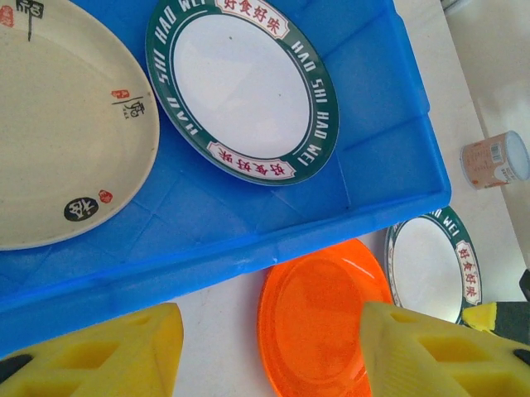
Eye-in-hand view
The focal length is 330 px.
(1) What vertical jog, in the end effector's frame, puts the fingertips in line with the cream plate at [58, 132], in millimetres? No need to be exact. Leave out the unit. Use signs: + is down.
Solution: -25
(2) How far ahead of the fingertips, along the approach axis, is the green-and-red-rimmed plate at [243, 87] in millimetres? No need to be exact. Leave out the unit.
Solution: 209
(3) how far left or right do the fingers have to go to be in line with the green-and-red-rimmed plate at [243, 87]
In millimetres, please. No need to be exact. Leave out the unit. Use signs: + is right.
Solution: -21
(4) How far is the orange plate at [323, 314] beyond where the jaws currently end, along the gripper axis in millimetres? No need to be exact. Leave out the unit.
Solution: 139
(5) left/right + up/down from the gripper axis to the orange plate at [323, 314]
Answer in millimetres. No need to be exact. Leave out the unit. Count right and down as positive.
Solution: 47, 139
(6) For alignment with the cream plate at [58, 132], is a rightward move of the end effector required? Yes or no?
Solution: No.
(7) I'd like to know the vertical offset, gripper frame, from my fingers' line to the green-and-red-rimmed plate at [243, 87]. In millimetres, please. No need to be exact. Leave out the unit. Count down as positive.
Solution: -39
